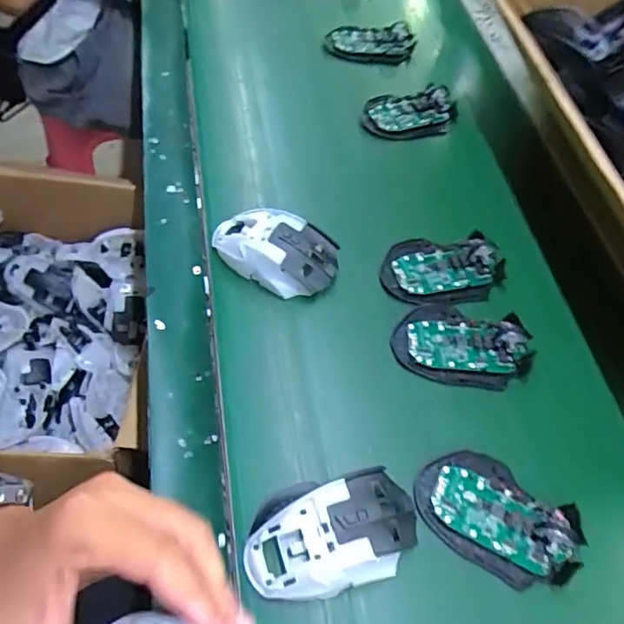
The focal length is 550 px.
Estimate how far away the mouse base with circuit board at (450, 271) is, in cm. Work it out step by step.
Endpoints: (379, 273), (506, 263)
True size ≈ 11.5 cm
Apparent size = √((506 − 379)² + (273 − 263)²) = 127 px
Distance from the camera = focal length × true size / apparent size = 550 × 11.5 / 127 = 49.8 cm
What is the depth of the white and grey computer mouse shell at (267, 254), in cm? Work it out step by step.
Endpoints: (223, 221), (334, 281)
True size ≈ 11.0 cm
Apparent size = √((334 − 223)² + (281 − 221)²) = 126 px
Distance from the camera = focal length × true size / apparent size = 550 × 11.0 / 126 = 48.0 cm
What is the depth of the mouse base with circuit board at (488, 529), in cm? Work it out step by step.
Endpoints: (417, 474), (580, 568)
True size ≈ 13.2 cm
Apparent size = √((580 − 417)² + (568 − 474)²) = 188 px
Distance from the camera = focal length × true size / apparent size = 550 × 13.2 / 188 = 38.6 cm
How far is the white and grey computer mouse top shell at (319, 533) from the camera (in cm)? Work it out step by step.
Endpoints: (242, 559), (416, 516)
True size ≈ 11.7 cm
Apparent size = √((416 − 242)² + (559 − 516)²) = 179 px
Distance from the camera = focal length × true size / apparent size = 550 × 11.7 / 179 = 35.9 cm
